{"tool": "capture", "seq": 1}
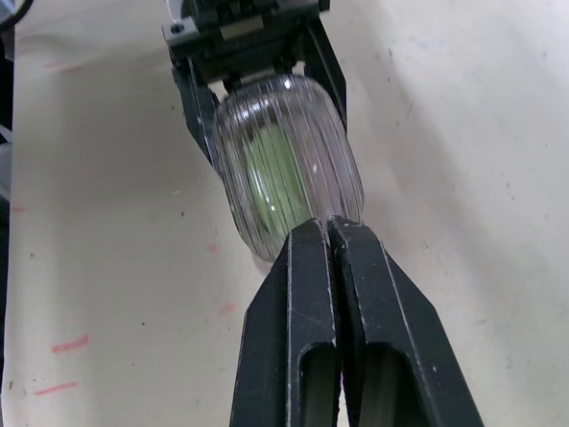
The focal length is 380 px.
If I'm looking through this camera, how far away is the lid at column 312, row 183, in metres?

0.130

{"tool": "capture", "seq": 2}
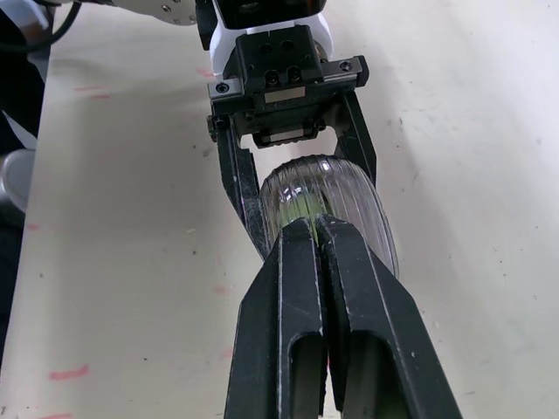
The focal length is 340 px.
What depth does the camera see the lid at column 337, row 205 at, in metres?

0.120

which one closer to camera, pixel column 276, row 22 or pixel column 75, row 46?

pixel column 276, row 22

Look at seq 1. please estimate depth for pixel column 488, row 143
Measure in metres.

0.228

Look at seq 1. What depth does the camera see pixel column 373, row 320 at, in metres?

0.060

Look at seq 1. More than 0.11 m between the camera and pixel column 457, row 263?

yes

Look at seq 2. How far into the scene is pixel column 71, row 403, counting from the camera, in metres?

0.175

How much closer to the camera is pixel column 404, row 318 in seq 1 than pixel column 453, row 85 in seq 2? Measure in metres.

0.217

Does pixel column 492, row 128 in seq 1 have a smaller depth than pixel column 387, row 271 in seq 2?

no

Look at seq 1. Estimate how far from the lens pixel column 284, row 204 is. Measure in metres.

0.132

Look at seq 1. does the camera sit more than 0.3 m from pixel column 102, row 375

no

